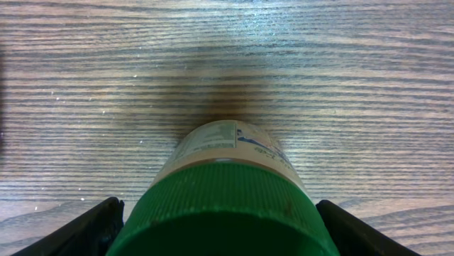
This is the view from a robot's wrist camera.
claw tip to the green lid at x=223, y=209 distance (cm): 4.7
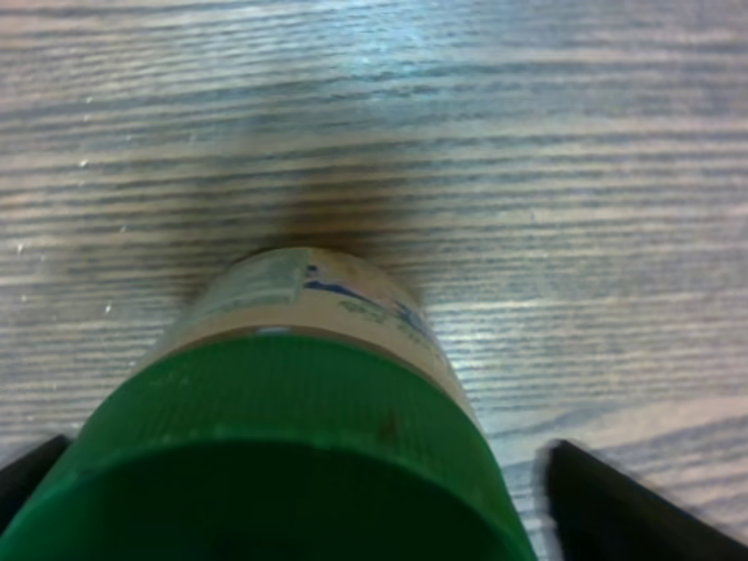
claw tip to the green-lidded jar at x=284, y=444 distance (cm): 4.7
